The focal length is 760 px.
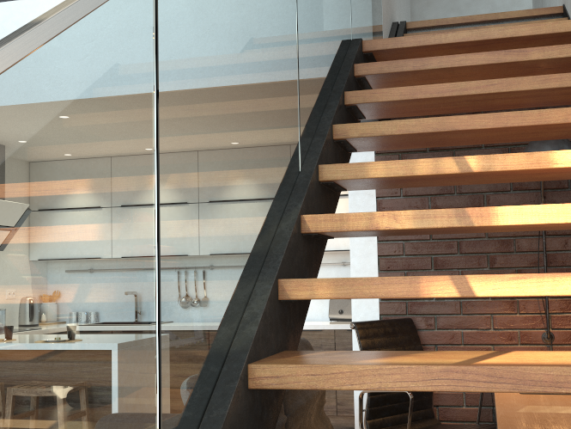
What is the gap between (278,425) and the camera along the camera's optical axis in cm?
222

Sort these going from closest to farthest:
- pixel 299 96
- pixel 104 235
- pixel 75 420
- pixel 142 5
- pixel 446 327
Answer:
pixel 75 420, pixel 104 235, pixel 142 5, pixel 299 96, pixel 446 327

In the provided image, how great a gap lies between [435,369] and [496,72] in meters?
1.94

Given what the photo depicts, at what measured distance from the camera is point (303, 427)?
2.65 meters

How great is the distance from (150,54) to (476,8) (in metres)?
7.72

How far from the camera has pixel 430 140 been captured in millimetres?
2665

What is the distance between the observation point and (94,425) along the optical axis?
1.04 m

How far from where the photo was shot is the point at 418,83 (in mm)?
3259

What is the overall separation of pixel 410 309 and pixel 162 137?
3.16 meters

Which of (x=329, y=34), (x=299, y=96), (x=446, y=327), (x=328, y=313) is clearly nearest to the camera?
(x=299, y=96)

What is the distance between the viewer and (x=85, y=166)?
3.43ft

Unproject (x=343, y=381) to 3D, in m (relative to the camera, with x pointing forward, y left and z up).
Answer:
(1.52, -0.11, -0.33)

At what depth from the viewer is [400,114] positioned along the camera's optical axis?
120 inches

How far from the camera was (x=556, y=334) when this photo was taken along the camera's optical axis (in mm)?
4051

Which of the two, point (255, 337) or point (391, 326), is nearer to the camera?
point (255, 337)

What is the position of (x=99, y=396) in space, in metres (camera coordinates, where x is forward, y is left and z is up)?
(1.05, 0.26, -0.25)

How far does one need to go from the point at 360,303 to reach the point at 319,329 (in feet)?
6.36

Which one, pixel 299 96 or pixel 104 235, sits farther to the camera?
pixel 299 96

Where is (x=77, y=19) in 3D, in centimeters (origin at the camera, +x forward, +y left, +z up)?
(103, 28, 26)

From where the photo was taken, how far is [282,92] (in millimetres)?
2133

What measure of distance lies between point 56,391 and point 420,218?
1250mm

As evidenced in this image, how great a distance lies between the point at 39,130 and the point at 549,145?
115 inches

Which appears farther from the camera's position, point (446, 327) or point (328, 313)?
point (328, 313)
